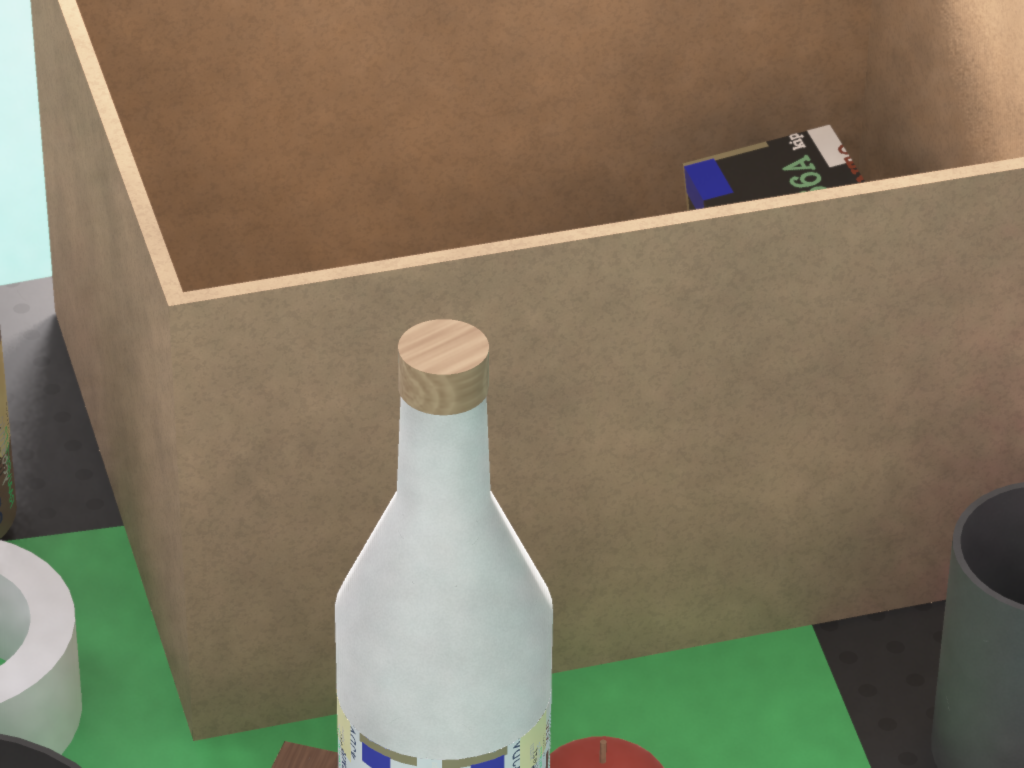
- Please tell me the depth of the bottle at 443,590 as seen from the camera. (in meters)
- 1.29 meters.
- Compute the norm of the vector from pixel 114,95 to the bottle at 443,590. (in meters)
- 0.48 meters.
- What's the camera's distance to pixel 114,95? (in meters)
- 1.70 meters.
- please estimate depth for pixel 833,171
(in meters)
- 1.71 meters.
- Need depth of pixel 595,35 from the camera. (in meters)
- 1.75 meters.
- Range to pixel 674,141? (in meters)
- 1.80 meters.
